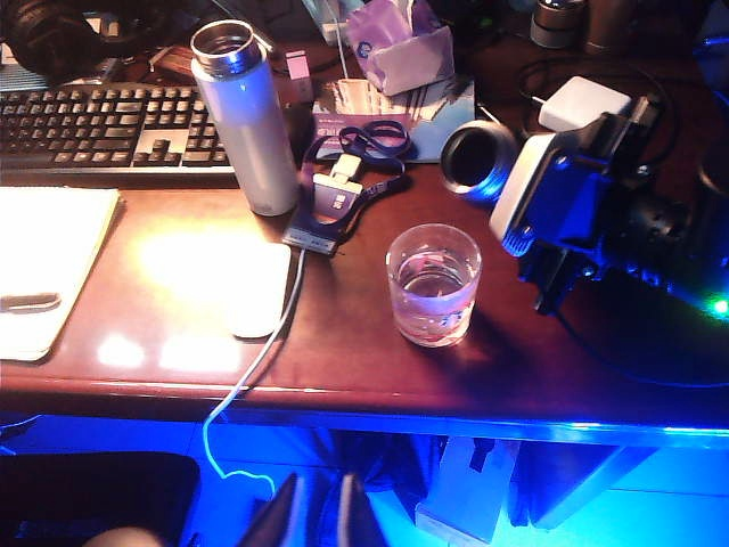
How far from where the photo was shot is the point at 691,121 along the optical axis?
627 mm

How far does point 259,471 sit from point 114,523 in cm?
62.4

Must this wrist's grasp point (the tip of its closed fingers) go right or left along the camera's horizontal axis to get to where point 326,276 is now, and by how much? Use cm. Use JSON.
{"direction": "left", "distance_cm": 4.1}

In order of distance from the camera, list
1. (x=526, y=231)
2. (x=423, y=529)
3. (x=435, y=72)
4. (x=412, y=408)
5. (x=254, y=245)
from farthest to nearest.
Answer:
1. (x=423, y=529)
2. (x=435, y=72)
3. (x=254, y=245)
4. (x=412, y=408)
5. (x=526, y=231)

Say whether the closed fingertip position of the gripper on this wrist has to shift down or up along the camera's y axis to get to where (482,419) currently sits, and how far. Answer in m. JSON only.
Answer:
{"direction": "down", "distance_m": 0.089}

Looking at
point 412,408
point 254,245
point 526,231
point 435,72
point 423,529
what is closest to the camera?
point 526,231

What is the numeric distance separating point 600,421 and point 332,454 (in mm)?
946

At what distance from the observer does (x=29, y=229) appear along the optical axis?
1.928 ft

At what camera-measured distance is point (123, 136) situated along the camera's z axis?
2.100 feet

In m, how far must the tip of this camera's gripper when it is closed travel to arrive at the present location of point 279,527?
0.013

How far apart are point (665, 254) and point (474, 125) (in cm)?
15.2

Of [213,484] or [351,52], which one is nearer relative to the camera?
[351,52]

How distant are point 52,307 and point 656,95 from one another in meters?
0.744

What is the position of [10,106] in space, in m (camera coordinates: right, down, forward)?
(-0.474, -0.220, 0.675)

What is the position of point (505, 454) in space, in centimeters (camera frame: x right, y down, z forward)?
(26.2, 35.9, 103.9)

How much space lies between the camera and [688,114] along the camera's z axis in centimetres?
63.5

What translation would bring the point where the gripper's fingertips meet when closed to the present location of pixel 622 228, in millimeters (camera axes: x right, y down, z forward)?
(179, -70, 259)

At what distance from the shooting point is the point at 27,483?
712 mm

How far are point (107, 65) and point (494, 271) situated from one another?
0.587 metres

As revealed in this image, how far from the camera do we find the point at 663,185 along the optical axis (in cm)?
57.6

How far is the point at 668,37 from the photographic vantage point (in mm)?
723

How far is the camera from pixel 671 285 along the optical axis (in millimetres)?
343

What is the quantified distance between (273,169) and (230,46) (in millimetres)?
126

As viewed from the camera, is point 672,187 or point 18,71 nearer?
point 672,187

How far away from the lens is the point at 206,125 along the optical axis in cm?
63.8

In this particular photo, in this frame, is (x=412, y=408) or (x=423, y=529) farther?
(x=423, y=529)

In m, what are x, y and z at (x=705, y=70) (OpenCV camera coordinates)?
(0.461, -0.285, 0.721)
